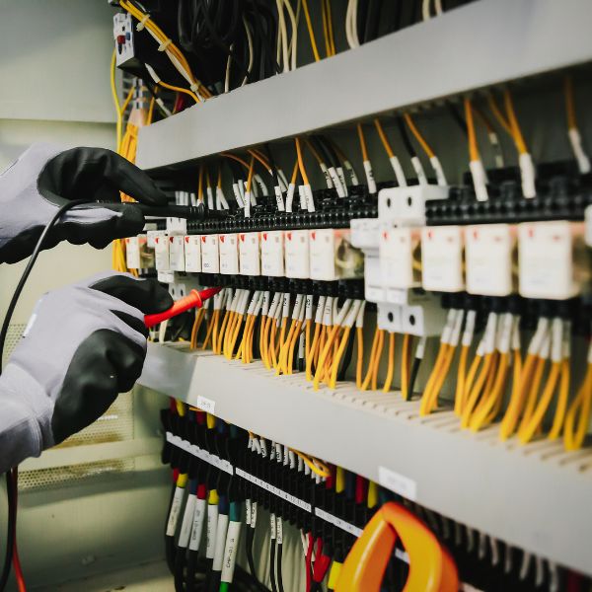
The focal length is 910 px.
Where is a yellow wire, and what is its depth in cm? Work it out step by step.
Pixel: (115, 102)
Opposite edges: (113, 49), (118, 149)
Size in the image = sqrt((118 - 113)**2 + (149 - 49)**2) = 100 px
Actual size ~ 14.6 cm
Distance from the camera = focal length * actual size / size in the image = 910 * 14.6 / 100 = 132.9 cm
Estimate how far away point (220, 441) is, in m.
1.233
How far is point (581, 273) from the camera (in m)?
0.745
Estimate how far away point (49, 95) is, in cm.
131.6
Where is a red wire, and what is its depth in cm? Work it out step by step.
Pixel: (15, 548)
Opposite edges: (15, 467), (19, 591)
Size in the image = sqrt((19 - 15)**2 + (591 - 467)**2) = 124 px
Actual size ~ 13.5 cm
Distance from the camera = focal length * actual size / size in the image = 910 * 13.5 / 124 = 99.1 cm
